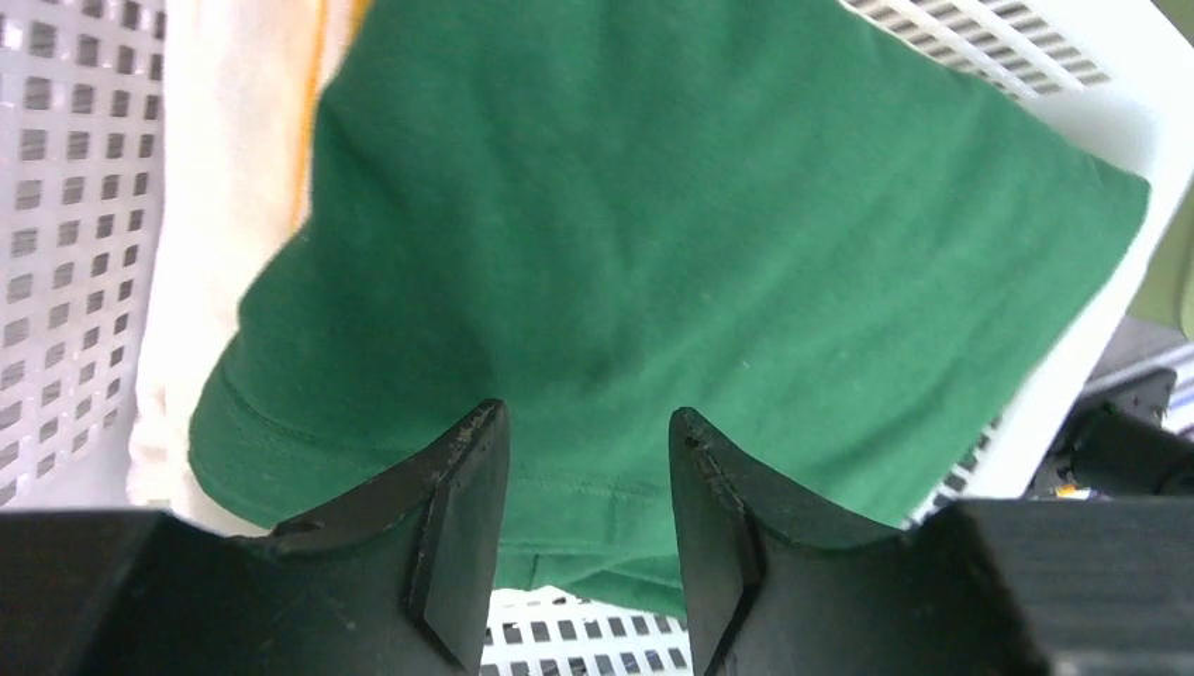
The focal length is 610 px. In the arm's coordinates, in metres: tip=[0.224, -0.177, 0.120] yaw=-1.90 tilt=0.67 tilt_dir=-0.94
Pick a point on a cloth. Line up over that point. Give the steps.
Cloth: pixel (255, 49)
Where the gripper would land: (570, 398)
Offset right in the picture ≈ -0.063 m
Offset up in the picture ≈ 0.086 m
Picture right, in the arm's axes = (cos(yaw), sin(yaw)) = (cos(-1.90), sin(-1.90)) = (-0.323, -0.946)
Picture up, in the arm's axes = (-sin(yaw), cos(yaw)) = (0.946, -0.323)
Move = offset right × picture right + offset up × picture up = -0.063 × (-0.323, -0.946) + 0.086 × (0.946, -0.323) = (0.102, 0.032) m
New position = tip + move = (0.224, -0.177) + (0.102, 0.032) = (0.326, -0.145) m
Length of the move = √(0.102² + 0.032²) = 0.107 m
Lined up already (within 0.02 m)? 0.107 ≥ 0.02, so no
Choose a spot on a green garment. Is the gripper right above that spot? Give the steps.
Green garment: pixel (669, 204)
Where the gripper would land: (570, 398)
Offset right in the picture ≈ 0.018 m
Offset up in the picture ≈ 0.050 m
Picture right, in the arm's axes = (cos(yaw), sin(yaw)) = (cos(-1.90), sin(-1.90)) = (-0.323, -0.946)
Picture up, in the arm's axes = (-sin(yaw), cos(yaw)) = (0.946, -0.323)
Move = offset right × picture right + offset up × picture up = 0.018 × (-0.323, -0.946) + 0.050 × (0.946, -0.323) = (0.041, -0.033) m
New position = tip + move = (0.224, -0.177) + (0.041, -0.033) = (0.265, -0.210) m
Length of the move = √(0.041² + (-0.033)²) = 0.053 m
Lined up (within 0.02 m)? 0.053 ≥ 0.02, so no
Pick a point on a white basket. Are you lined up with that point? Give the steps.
White basket: pixel (1087, 59)
Where the gripper would land: (570, 398)
Offset right in the picture ≈ 0.174 m
Offset up in the picture ≈ 0.087 m
Picture right, in the arm's axes = (cos(yaw), sin(yaw)) = (cos(-1.90), sin(-1.90)) = (-0.323, -0.946)
Picture up, in the arm's axes = (-sin(yaw), cos(yaw)) = (0.946, -0.323)
Move = offset right × picture right + offset up × picture up = 0.174 × (-0.323, -0.946) + 0.087 × (0.946, -0.323) = (0.026, -0.193) m
New position = tip + move = (0.224, -0.177) + (0.026, -0.193) = (0.250, -0.370) m
Length of the move = √(0.026² + (-0.193)²) = 0.195 m
Lined up (within 0.02 m)? 0.195 ≥ 0.02, so no
